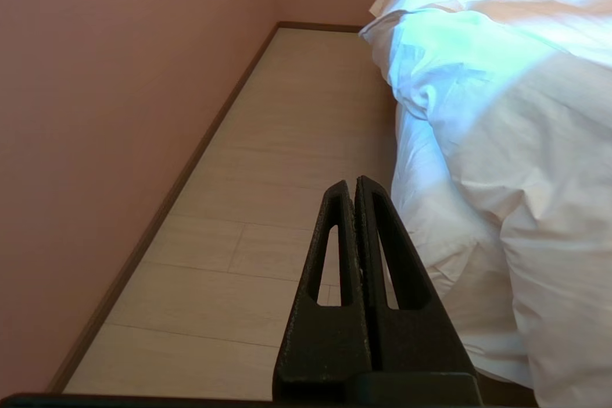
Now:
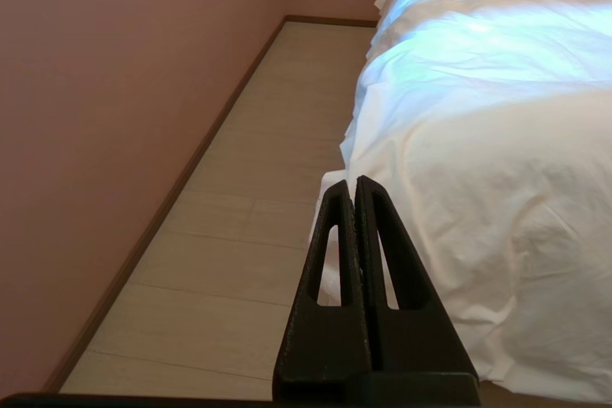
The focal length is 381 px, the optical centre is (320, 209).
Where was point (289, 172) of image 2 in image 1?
[282, 193]
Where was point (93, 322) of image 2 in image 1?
[67, 370]
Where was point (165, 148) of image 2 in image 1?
[148, 173]
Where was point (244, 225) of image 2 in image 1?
[234, 253]
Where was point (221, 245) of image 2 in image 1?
[209, 277]
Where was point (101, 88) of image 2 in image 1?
[70, 117]
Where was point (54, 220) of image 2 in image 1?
[17, 267]
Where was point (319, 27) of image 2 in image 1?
[313, 34]
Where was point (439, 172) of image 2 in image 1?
[445, 223]
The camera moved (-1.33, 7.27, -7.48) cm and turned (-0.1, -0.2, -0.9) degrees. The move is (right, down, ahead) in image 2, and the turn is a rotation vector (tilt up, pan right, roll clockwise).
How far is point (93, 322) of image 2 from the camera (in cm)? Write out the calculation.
In image 1: (67, 370)
Lens distortion: small
Without the rotation = (67, 370) rotated by (0.1, 0.2, 0.9) degrees = (67, 365)
Parallax in y = 365 - 322 = 43 px
Pixels from centre = 365 - 209 = 156 px
Depth = (focal length × move down - pixels from centre × move ahead) / parallax = (381 × 7.27 - 156 × (-7.48)) / 43 = (2769.87 - (-1166.88)) / 43 = 3936.75 / 43 = 91.6 cm
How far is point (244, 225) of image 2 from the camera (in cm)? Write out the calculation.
In image 1: (234, 253)
Lens distortion: small
Without the rotation = (234, 253) rotated by (0.1, 0.2, 0.9) degrees = (235, 251)
Parallax in y = 251 - 225 = 26 px
Pixels from centre = 251 - 209 = 42 px
Depth = (focal length × move down - pixels from centre × move ahead) / parallax = (381 × 7.27 - 42 × (-7.48)) / 26 = (2769.87 - (-314.16)) / 26 = 3084.03 / 26 = 118.6 cm
